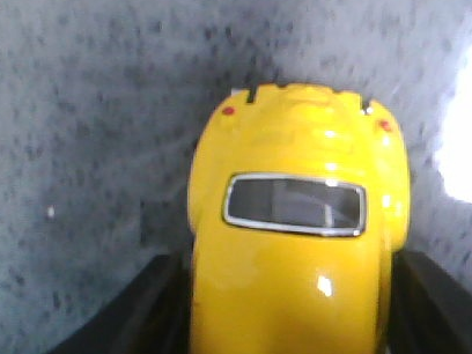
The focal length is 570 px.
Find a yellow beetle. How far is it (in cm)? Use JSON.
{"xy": [300, 194], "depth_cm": 10.3}
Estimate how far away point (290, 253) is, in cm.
10.0
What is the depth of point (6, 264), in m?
0.146
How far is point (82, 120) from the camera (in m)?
0.139
